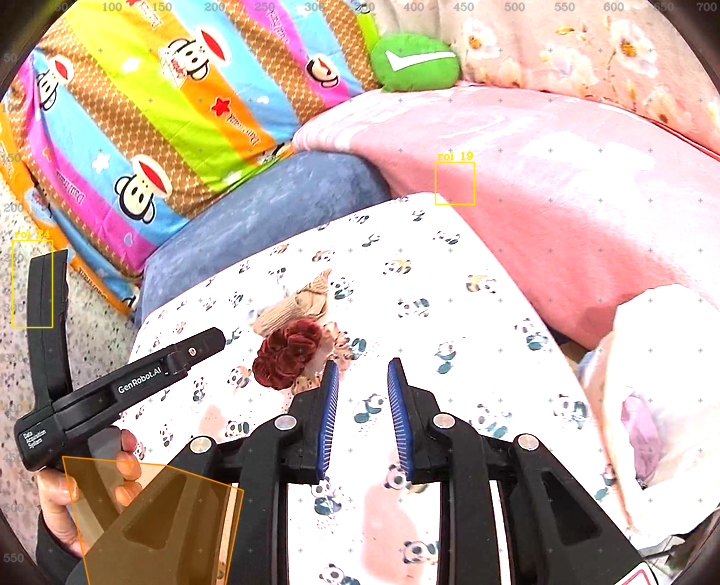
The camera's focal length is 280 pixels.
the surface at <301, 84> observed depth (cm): 72
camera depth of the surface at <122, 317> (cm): 66
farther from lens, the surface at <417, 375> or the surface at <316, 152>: surface at <316, 152>
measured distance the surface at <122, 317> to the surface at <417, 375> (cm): 94
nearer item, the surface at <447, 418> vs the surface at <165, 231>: surface at <447, 418>
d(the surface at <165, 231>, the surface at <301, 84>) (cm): 67
